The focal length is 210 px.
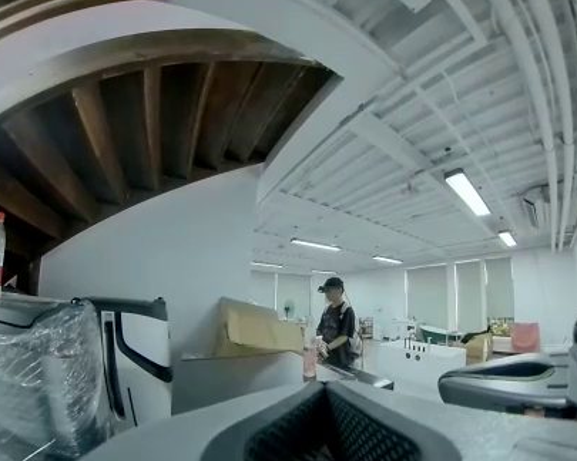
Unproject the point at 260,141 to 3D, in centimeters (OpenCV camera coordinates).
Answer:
(-28.1, -85.4, 207.6)

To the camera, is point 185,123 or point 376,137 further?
point 376,137

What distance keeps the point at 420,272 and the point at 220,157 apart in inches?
225.00

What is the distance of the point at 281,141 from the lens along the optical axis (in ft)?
6.359

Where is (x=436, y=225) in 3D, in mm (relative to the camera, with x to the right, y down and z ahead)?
(2750, -195, 3493)

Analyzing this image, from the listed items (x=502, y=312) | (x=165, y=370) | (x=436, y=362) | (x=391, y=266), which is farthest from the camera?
(x=391, y=266)

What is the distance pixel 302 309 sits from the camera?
5476 mm

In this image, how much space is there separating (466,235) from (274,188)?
402.3cm

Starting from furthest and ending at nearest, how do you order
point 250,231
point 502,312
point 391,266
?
1. point 391,266
2. point 502,312
3. point 250,231

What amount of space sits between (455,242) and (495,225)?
1.188 metres

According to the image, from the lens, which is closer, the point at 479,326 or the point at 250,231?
the point at 250,231

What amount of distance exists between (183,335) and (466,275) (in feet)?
20.276

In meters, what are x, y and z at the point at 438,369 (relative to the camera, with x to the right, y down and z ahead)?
(2.324, 2.122, 2.388)

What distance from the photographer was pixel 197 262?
1.794 metres

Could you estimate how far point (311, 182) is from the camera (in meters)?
2.833

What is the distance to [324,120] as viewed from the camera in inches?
59.56

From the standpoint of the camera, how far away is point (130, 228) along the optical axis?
5.168 feet

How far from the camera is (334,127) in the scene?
157.0 centimetres

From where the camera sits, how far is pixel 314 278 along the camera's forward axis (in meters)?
5.793

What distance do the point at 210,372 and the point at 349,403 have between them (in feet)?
2.762

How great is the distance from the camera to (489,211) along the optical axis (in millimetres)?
2018

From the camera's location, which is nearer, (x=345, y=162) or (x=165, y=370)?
(x=165, y=370)

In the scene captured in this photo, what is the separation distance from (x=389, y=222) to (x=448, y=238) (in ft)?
5.437
